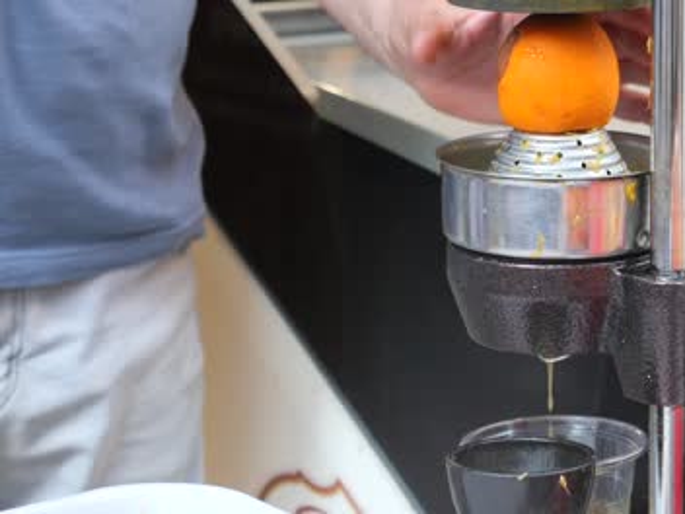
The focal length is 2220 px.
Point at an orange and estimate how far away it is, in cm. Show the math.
Position in the image: (559, 74)
Opposite edges: (514, 127), (600, 26)
Apparent size = √((600 - 514)² + (127 - 26)²) = 133 px
Actual size ≈ 8.0 cm
Distance from the camera = focal length × actual size / apparent size = 2220 × 8.0 / 133 = 133.5 cm
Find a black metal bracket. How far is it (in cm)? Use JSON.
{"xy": [600, 318], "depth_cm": 135.2}
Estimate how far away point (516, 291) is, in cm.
135.7
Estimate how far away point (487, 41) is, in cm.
160.7
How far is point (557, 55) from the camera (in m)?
1.339
